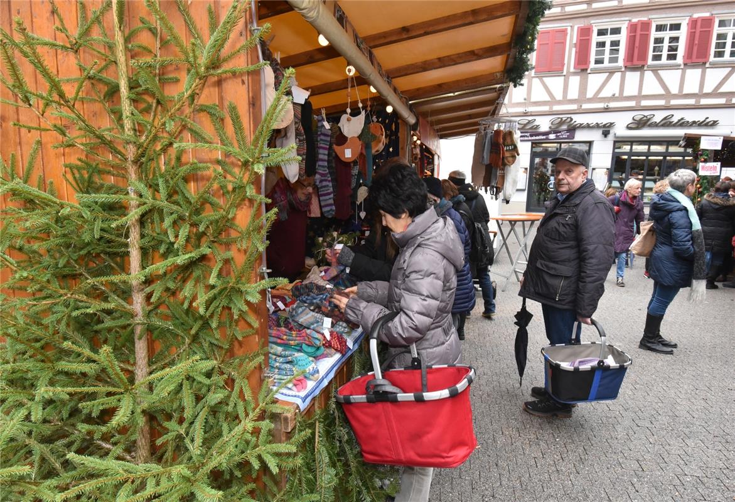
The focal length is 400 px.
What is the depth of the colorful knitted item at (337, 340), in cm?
229.9
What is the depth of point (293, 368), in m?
2.002
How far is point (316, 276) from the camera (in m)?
2.939
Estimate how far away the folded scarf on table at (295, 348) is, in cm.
217.8
